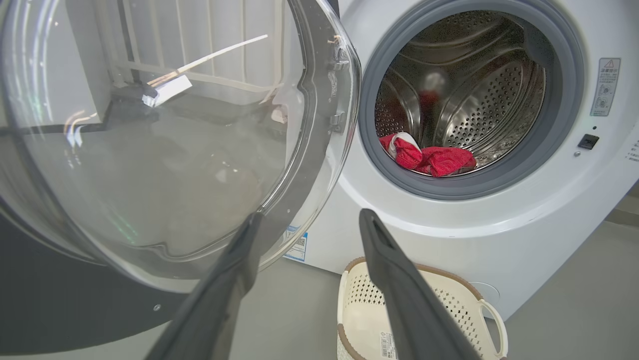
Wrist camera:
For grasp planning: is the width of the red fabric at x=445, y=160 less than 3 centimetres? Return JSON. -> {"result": false}
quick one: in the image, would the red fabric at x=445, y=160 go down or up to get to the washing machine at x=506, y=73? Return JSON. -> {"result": "up"}
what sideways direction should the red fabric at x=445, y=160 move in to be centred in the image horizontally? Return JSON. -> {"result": "left"}
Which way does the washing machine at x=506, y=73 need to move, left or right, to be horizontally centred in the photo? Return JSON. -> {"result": "left"}
